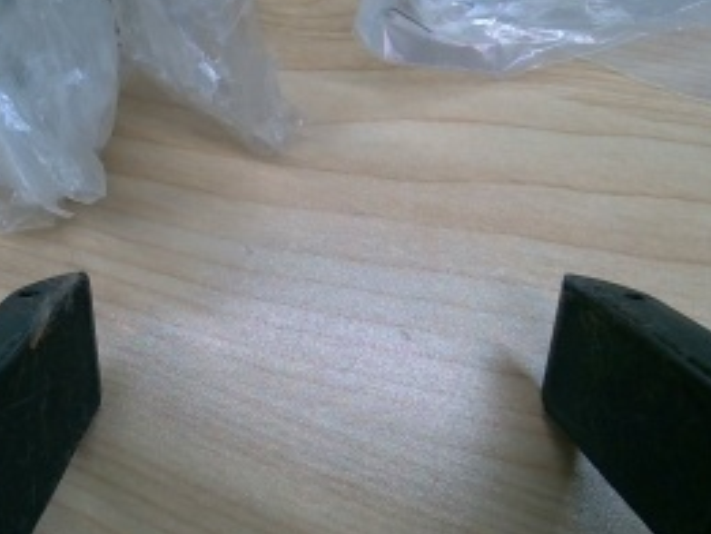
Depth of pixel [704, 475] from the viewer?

Its depth is about 2.7 inches.

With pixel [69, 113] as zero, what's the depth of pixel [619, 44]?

It's 2.4 inches farther away.

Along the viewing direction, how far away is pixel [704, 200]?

It's 5.3 inches away.

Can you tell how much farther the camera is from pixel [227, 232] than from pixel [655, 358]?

Estimated 1.6 inches.

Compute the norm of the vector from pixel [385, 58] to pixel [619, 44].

Somewhere around 2.4 inches.

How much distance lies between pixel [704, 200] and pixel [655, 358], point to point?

approx 2.9 inches

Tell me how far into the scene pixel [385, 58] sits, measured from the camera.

Looks like 5.4 inches.

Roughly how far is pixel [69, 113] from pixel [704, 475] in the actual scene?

approx 3.9 inches

